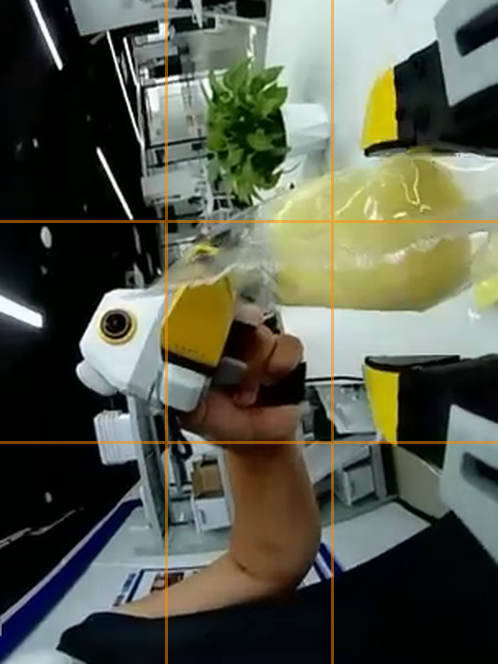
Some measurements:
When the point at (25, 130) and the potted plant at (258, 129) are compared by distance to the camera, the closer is the potted plant at (258, 129).
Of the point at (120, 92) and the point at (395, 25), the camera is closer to the point at (395, 25).
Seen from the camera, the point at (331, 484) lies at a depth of 8.6 feet.
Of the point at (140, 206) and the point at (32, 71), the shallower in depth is the point at (32, 71).
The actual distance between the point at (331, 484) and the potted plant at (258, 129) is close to 8.8 feet.
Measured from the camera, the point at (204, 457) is 7.8 feet away.
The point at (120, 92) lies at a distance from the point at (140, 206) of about 7.1 feet.
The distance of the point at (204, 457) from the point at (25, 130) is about 11.6 feet.
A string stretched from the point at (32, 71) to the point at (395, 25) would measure 13.5 feet.
